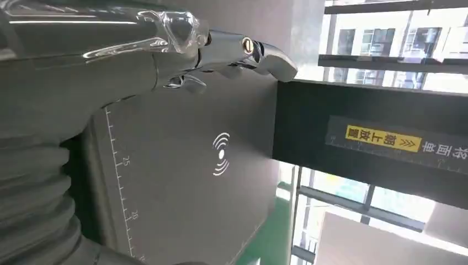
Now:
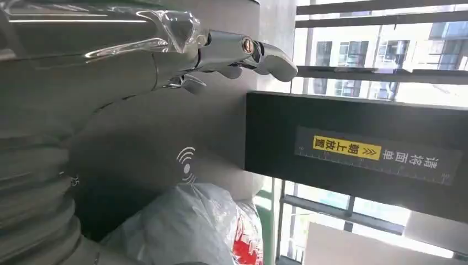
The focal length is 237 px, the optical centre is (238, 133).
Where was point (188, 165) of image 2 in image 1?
[223, 151]
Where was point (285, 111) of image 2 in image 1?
[317, 100]
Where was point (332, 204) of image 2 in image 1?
[349, 197]
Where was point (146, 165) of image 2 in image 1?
[186, 150]
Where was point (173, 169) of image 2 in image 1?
[209, 155]
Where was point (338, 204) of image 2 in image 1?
[354, 198]
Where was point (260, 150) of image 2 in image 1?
[289, 139]
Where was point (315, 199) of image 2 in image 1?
[331, 191]
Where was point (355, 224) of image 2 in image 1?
[371, 219]
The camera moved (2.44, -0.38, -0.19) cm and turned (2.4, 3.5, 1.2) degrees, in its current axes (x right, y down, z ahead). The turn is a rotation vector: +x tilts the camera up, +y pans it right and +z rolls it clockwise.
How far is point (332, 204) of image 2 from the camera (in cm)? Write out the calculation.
Same point in image 1: (349, 197)
Lens distortion: small
With the camera's turn undone = (349, 197) rotated by (-2.4, -3.5, -1.2) degrees = (334, 204)
Shift in x = 334 - 332 = 2 px, too small to triangulate
Estimated depth ≈ 241.1 cm
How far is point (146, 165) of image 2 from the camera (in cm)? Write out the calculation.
Same point in image 1: (186, 150)
Lens distortion: small
With the camera's turn undone = (186, 150) rotated by (-2.4, -3.5, -1.2) degrees = (171, 162)
Shift in x = 171 - 146 = 25 px
Pixels from centre = 171 - 238 = -67 px
Depth = (focal length · move right - pixels from centre · move ahead) / shift = (237 · 2.44 - (-67) · (-0.19)) / 25 = (578.28 - 12.73) / 25 = 565.55 / 25 = 22.6 cm
